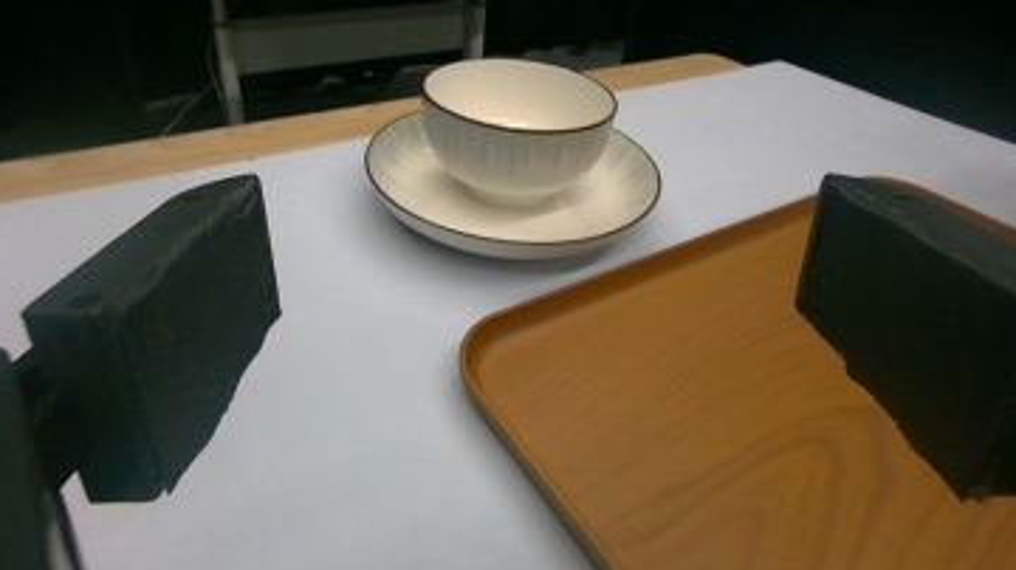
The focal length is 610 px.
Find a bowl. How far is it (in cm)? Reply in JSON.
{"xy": [506, 94], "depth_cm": 41.1}
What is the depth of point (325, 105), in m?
2.09
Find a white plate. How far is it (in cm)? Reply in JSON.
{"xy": [464, 215], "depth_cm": 37.4}
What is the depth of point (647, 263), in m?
0.33
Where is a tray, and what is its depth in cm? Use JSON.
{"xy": [690, 427], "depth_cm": 25.4}
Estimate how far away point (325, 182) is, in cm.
40.3
